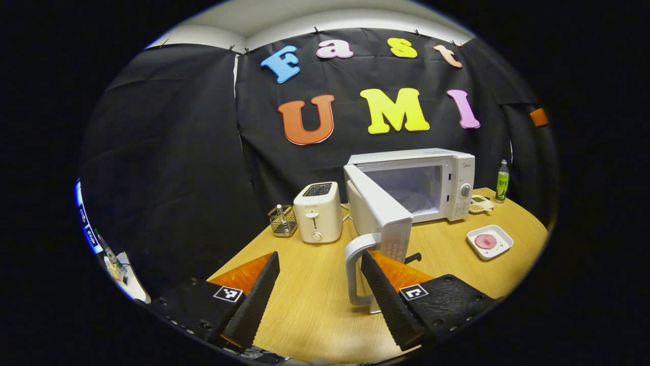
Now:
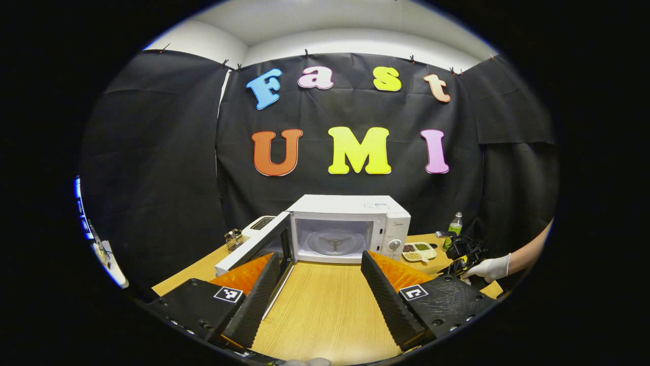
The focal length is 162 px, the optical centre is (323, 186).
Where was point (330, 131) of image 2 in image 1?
[362, 93]
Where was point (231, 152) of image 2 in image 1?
[257, 127]
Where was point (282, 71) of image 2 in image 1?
[296, 47]
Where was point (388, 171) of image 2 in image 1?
[427, 127]
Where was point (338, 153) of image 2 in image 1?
[375, 113]
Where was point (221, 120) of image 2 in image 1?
[239, 100]
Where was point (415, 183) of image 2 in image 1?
[454, 137]
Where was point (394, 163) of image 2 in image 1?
[431, 119]
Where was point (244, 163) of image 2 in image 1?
[273, 137]
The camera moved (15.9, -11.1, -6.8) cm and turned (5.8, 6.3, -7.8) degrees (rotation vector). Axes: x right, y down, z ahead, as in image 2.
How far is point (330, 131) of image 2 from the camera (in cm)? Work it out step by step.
Same point in image 1: (362, 93)
Lens distortion: too large to triangulate
Depth ≈ 88.8 cm
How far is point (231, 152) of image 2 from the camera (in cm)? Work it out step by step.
Same point in image 1: (257, 127)
Lens distortion: too large to triangulate
Depth ≈ 87.1 cm
